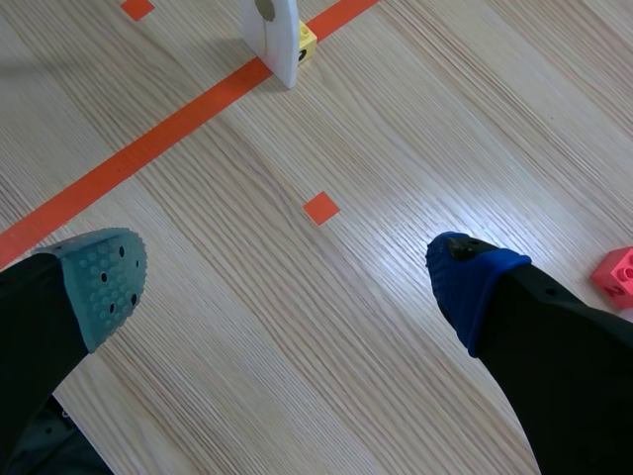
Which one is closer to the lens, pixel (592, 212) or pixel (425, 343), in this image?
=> pixel (425, 343)
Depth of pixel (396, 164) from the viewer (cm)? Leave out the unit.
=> 29.6
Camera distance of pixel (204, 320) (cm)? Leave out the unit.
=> 25.1
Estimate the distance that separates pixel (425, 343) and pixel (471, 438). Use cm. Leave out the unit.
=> 6.8
